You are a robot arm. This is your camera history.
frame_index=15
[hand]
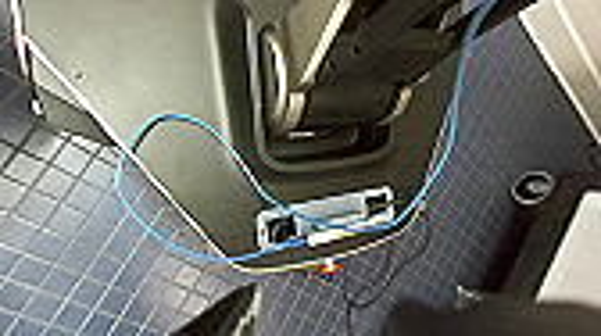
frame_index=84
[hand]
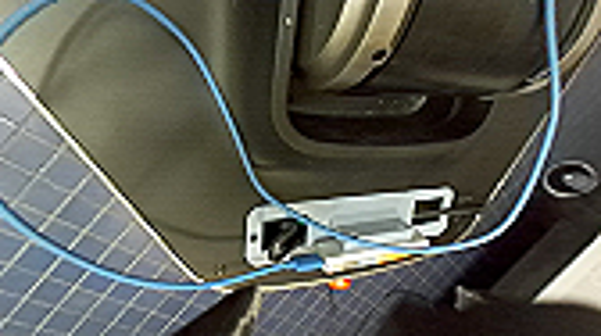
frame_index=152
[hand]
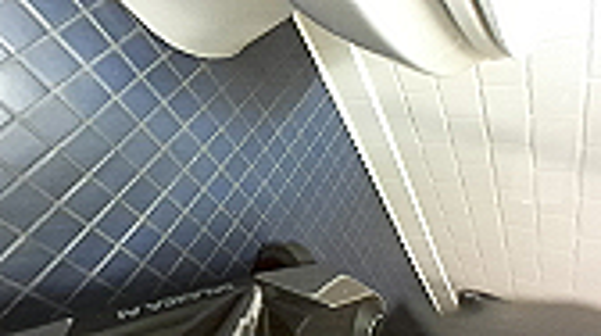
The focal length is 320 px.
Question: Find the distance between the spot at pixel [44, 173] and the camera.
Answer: approx. 41.9 cm

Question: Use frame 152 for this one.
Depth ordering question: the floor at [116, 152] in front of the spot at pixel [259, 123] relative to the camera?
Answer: yes

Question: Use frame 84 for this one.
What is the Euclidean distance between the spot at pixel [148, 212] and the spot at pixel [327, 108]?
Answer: approx. 16.6 cm

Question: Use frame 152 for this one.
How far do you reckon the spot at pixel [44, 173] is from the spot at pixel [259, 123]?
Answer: approx. 38.0 cm

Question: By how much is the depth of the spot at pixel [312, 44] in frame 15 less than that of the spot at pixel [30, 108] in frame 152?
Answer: 10.5 cm

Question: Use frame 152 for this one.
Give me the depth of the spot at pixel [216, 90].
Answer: approx. 59.9 cm

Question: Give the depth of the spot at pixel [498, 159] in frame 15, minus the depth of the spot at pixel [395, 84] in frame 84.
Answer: 93.9 cm

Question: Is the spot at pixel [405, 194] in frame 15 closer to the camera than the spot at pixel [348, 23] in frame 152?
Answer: no

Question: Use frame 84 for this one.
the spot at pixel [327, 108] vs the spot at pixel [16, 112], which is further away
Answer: the spot at pixel [16, 112]

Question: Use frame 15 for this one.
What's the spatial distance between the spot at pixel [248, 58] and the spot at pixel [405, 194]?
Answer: approx. 30.6 cm

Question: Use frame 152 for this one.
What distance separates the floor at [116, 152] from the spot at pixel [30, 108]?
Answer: approx. 11.3 cm

